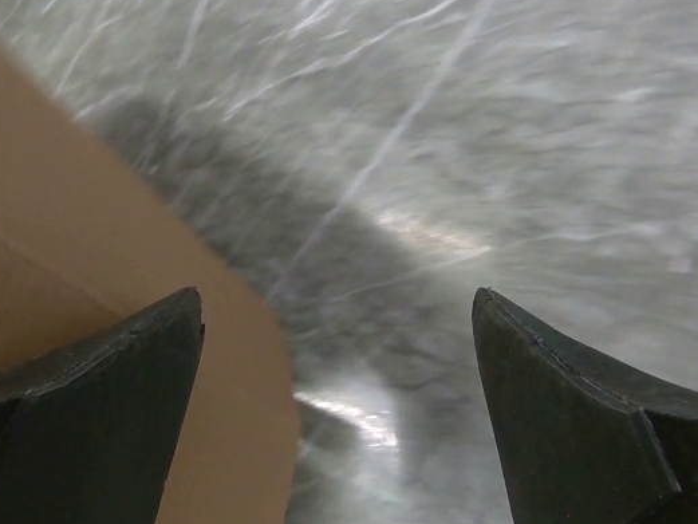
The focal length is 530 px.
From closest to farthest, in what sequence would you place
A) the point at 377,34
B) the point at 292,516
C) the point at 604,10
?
the point at 604,10 < the point at 292,516 < the point at 377,34

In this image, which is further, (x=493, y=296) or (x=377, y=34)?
(x=377, y=34)

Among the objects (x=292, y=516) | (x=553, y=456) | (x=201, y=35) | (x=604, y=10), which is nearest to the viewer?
(x=553, y=456)

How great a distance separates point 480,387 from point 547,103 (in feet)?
0.481

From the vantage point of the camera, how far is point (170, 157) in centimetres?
37.1

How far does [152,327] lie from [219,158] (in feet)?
0.837

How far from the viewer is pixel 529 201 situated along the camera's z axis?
261mm

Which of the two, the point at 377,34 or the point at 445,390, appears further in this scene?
the point at 377,34

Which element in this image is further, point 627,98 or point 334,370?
point 334,370

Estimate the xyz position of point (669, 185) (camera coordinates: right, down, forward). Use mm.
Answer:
(146, -35, 235)

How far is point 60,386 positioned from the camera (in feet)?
0.267

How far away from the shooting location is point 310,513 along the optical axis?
28.8 centimetres

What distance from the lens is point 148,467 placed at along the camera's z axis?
4.45 inches

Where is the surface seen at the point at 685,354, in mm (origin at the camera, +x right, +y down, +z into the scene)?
(144, 40, 224)

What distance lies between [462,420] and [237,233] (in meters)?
0.175

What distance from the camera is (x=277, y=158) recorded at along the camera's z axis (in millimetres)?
330

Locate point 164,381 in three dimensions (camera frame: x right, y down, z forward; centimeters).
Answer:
(-4.2, 2.7, 12.1)

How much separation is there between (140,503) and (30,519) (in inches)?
1.45

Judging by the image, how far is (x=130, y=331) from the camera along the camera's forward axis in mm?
109

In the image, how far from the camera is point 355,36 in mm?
318

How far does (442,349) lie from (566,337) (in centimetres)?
16.7

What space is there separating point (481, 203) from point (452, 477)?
0.448ft

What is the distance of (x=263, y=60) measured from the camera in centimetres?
34.7
